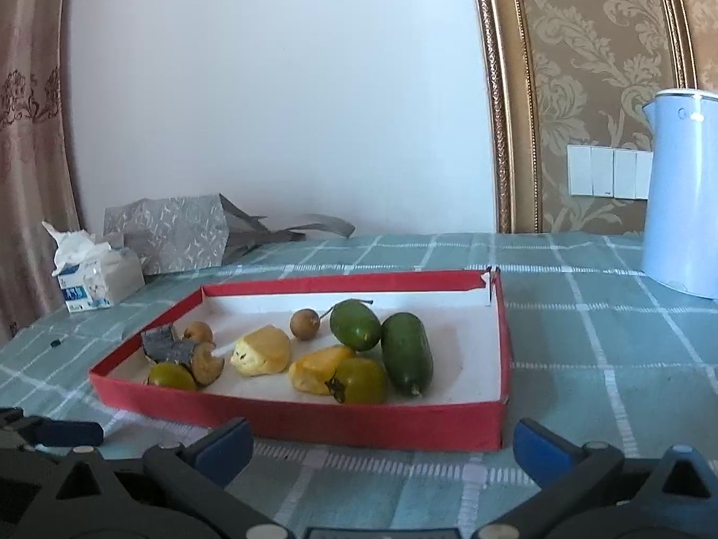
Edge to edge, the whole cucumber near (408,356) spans 3.1 cm.
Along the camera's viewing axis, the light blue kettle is 32.1 cm out.
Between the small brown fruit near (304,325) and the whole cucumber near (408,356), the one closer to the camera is the whole cucumber.
